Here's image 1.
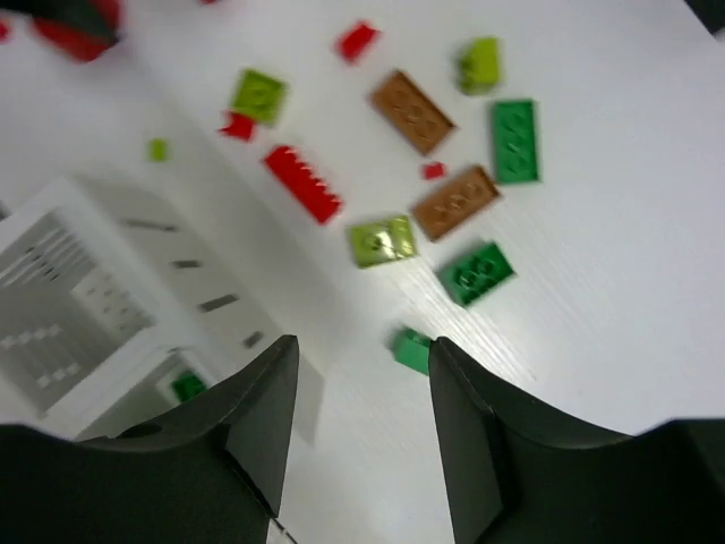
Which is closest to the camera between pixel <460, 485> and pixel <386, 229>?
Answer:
Pixel <460, 485> is closer.
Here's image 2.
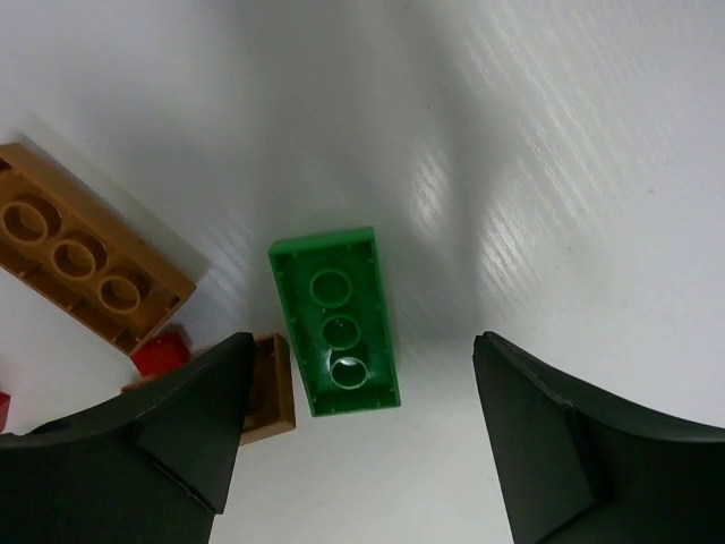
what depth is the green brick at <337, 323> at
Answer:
Estimated at 14.7 cm.
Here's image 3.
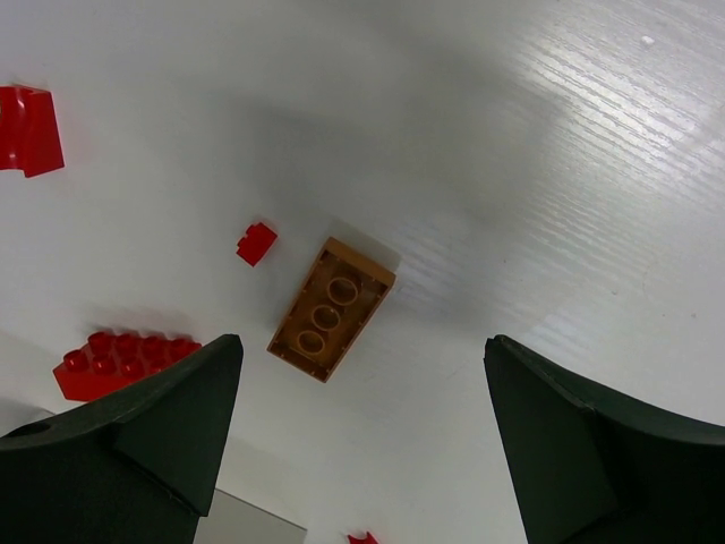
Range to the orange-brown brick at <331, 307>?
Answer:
18.8 cm from the camera.
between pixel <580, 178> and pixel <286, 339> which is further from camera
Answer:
I think pixel <286, 339>.
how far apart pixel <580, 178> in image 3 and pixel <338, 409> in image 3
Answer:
Looks like 15.6 cm.
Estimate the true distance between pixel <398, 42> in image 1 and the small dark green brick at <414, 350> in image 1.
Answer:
Close to 23.6 cm.
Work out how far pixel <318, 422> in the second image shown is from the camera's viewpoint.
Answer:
Roughly 17.4 cm from the viewpoint.
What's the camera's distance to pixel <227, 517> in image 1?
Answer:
7.2 cm or so.
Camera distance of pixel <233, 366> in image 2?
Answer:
About 12.7 cm.
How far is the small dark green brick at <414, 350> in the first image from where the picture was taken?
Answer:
32.9 cm, roughly.
